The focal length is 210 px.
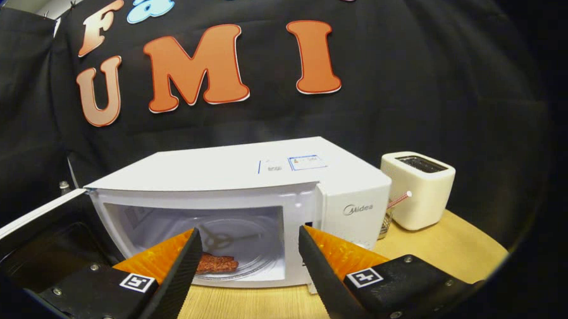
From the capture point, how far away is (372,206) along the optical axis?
197mm

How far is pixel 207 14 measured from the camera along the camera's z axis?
469 millimetres

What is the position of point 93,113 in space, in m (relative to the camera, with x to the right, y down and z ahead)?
(-0.734, -0.188, 0.501)

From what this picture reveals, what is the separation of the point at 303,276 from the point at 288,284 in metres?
0.037

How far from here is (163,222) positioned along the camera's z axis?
39.6cm

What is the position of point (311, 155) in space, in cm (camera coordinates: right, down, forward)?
(4.5, -0.6, 32.3)

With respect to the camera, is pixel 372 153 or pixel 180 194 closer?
pixel 180 194

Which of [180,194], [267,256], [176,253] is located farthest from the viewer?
[267,256]

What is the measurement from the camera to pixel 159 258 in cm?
9.1

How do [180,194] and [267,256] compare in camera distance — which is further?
[267,256]

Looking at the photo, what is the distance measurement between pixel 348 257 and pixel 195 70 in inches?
25.41

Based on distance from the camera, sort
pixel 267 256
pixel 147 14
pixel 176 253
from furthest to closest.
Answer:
pixel 147 14 > pixel 267 256 > pixel 176 253

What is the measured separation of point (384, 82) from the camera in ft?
2.016

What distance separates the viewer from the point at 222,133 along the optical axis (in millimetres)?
594

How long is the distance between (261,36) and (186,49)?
0.248 meters

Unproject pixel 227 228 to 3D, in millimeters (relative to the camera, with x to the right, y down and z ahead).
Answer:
(-121, 181, 422)

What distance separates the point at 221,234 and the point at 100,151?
640 millimetres

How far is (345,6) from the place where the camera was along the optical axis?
0.521 metres

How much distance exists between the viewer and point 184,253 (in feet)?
0.342

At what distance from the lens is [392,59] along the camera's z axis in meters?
0.596

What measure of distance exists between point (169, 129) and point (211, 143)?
15.4 cm

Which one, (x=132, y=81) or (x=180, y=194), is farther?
(x=132, y=81)

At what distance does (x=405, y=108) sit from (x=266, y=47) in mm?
559
